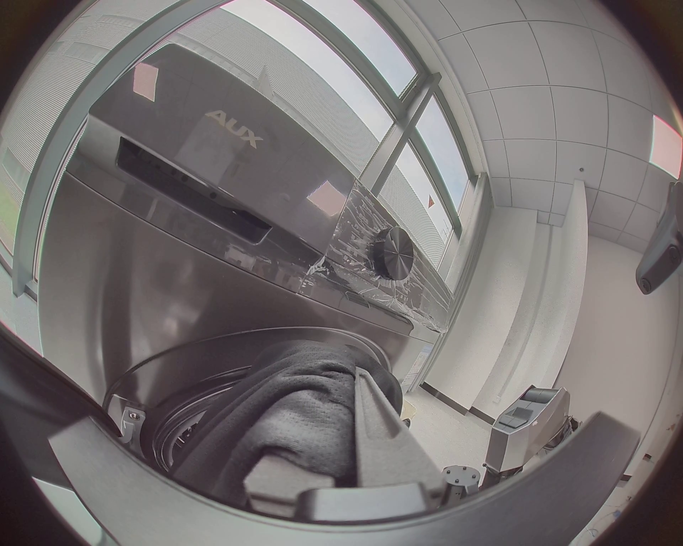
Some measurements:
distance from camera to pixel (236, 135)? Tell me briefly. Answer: Depth: 0.3 feet.
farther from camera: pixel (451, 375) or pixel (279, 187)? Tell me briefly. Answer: Pixel (451, 375) lies farther out.
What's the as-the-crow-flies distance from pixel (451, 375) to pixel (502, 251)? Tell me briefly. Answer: Straight line: 5.5 feet.
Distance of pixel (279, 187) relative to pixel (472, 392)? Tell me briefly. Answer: Roughly 8.3 feet in a straight line.
